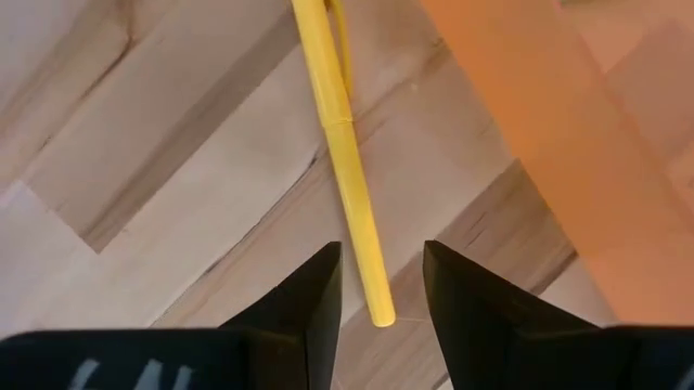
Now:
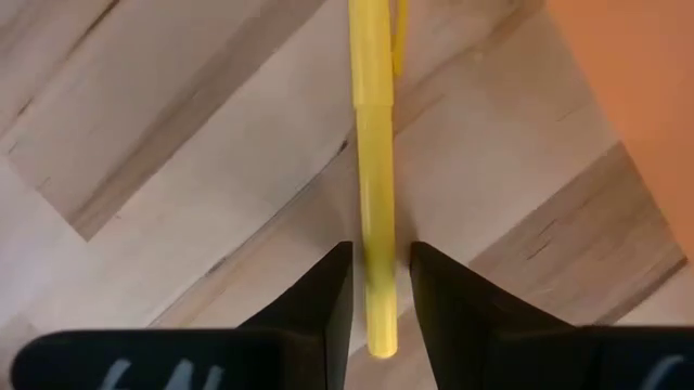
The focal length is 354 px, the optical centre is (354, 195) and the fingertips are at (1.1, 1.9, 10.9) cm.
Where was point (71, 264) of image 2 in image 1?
[83, 274]
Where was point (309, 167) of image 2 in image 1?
[287, 179]
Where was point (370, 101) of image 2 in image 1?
[334, 120]
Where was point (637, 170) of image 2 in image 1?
[532, 181]
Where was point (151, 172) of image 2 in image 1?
[154, 190]
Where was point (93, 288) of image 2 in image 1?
[103, 294]
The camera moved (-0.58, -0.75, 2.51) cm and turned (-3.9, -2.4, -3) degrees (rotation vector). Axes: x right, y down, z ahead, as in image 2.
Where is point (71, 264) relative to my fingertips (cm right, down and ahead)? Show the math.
In image 1: (83, 274)
Lens distortion: small
With the camera's turn undone = (83, 274) rotated by (3.9, 2.4, 3) degrees = (106, 234)
Shift in x = 106 - 71 = 35 px
Pixels from centre = 106 - 354 = -248 px
Depth = (focal length × move right - pixels from centre × move ahead) / shift = (354 × (-0.58) - (-248) × 2.51) / 35 = (-205.32 - (-622.48)) / 35 = 417.16 / 35 = 11.9 cm
Right of the camera ≈ -9.7 cm
Down from the camera ≈ 2.4 cm
Offset = (right, down, depth) - fingertips = (-9.7, 2.4, 11.9) - (1.1, 1.9, 10.9) = (-10.8, 0.5, 1.0) cm
Between the fingers? no
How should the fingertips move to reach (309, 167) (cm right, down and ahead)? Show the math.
In image 1: (287, 179)
Lens distortion: small
With the camera's turn undone = (287, 179) rotated by (3.9, 2.4, 3) degrees = (303, 152)
Shift in y = 152 - 167 = -15 px
Pixels from centre = 152 - 195 = -43 px
Depth = (focal length × move down - pixels from centre × move ahead) / shift = (354 × (-0.75) - (-43) × 2.51) / (-15) = (-265.5 - (-107.93)) / (-15) = -157.57 / (-15) = 10.5 cm
Right of the camera = (x - centre x) × depth / focal length = (309 - 354) × 10.5 / 354 = -1.3 cm
Down from the camera = (y - centre y) × depth / focal length = (167 - 195) × 10.5 / 354 = -0.8 cm
Offset = (right, down, depth) - fingertips = (-1.3, -0.8, 10.5) - (1.1, 1.9, 10.9) = (-2.4, -2.7, -0.4) cm
Between the fingers? no
